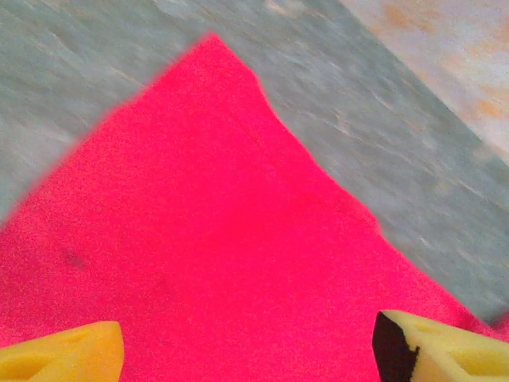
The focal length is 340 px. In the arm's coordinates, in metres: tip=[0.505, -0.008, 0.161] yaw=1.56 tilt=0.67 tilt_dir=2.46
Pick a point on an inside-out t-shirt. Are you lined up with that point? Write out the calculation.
Inside-out t-shirt: pixel (213, 256)
Going straight down, the gripper lands at: (154, 269)
Offset right in the image ≈ 0.042 m
Offset up in the image ≈ 0.006 m
Image right, in the arm's axes = (cos(yaw), sin(yaw)) = (cos(1.56), sin(1.56)) = (0.011, 1.000)
Image up, in the arm's axes = (-sin(yaw), cos(yaw)) = (-1.000, 0.011)
Move = offset right · image right + offset up · image up = 0.042 · (0.011, 1.000) + 0.006 · (-1.000, 0.011) = (-0.006, 0.042) m
Target = tip + move = (0.505, -0.008) + (-0.006, 0.042) = (0.499, 0.034) m
Length of the move = √((-0.006)² + 0.042²) = 0.042 m
Lined up (within 0.02 m)? 0.042 ≥ 0.02, so no
